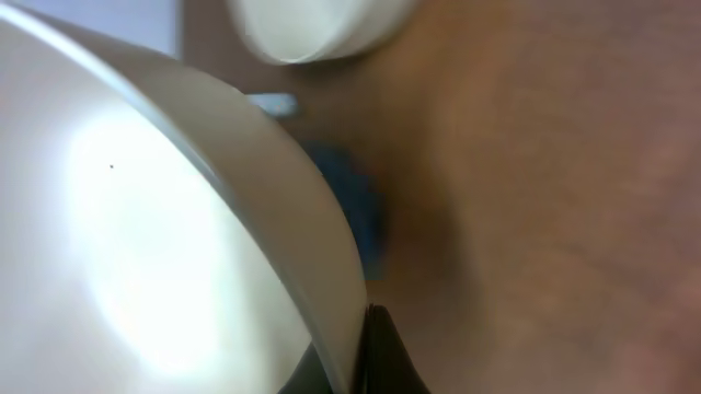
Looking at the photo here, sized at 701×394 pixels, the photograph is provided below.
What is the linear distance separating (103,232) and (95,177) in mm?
24

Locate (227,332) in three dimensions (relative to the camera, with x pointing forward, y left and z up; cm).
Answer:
(14.5, 4.9, -5.6)

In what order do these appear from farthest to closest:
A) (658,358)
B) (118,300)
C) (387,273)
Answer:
(387,273), (658,358), (118,300)

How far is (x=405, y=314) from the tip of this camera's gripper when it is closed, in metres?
0.209

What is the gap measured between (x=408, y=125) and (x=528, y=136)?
0.277 ft

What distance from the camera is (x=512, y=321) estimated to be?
0.225 m

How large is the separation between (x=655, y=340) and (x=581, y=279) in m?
0.040

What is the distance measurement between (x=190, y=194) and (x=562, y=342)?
216mm

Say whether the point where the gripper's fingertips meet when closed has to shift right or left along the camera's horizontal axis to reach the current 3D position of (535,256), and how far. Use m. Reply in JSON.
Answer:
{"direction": "right", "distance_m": 0.111}

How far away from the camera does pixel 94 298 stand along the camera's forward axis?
0.148 meters

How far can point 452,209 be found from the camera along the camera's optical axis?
244mm

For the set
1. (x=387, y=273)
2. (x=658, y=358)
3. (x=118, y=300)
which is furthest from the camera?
(x=387, y=273)

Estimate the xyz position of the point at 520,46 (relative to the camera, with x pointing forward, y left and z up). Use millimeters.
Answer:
(197, -97, 84)

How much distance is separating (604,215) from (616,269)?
0.095ft

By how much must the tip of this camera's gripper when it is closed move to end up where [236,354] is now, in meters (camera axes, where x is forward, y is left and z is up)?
(0.049, 0.045, -0.030)

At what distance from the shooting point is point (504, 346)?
232 millimetres

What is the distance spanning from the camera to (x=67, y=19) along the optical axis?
1.520 ft

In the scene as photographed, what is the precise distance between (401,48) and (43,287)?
0.792 ft

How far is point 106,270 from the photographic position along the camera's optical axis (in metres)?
0.148

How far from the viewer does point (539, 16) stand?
18.8cm

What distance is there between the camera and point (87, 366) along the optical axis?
143mm

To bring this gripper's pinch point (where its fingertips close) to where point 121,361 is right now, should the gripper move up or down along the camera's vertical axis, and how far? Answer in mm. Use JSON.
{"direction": "down", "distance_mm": 35}

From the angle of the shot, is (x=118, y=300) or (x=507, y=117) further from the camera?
(x=507, y=117)

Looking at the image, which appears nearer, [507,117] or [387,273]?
[507,117]

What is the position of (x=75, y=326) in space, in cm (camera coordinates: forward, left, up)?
(14.5, 11.2, -5.4)

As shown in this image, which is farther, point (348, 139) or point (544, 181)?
point (348, 139)

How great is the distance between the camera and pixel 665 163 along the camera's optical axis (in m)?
0.162
